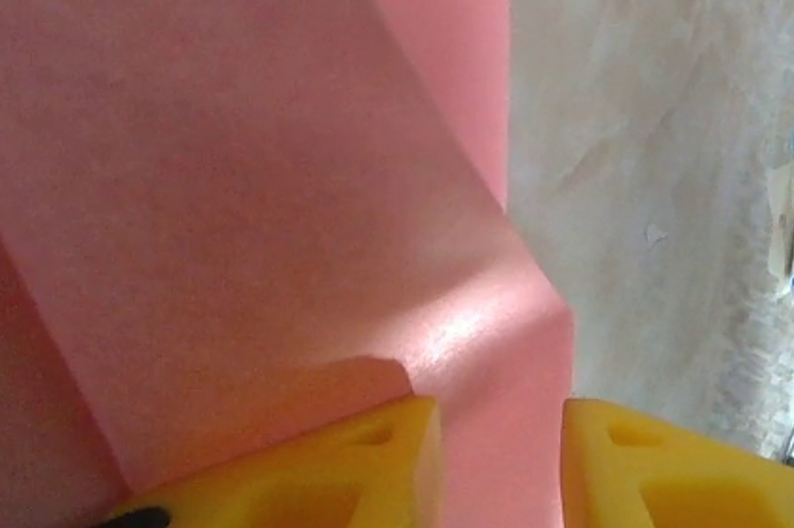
> Can you confirm the thin salmon-pink paper sheet at (249, 230) lies to the right of the end effector? Yes or no?
No
> Can you tell how far the thin salmon-pink paper sheet at (249, 230) is from the camera? Roughly is fine.
Around 71 millimetres
> Before grasping, in my camera's picture, do I need to go up or down to point straight at the thin salmon-pink paper sheet at (249, 230)?
Up
